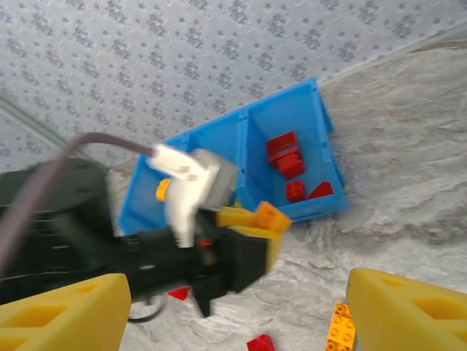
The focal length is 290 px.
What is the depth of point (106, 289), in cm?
7.9
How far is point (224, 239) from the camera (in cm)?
23.5
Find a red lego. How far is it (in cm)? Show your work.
Location: (295, 191)
Edge pixels: (286, 193), (304, 190)
Size in the image = √((304 − 286)² + (193 − 190)²) = 18 px
Physical size ≈ 3.3 cm
Distance = focal length × physical size / size in the image = 290 × 3.3 / 18 = 53.2 cm
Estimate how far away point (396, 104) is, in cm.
53.5
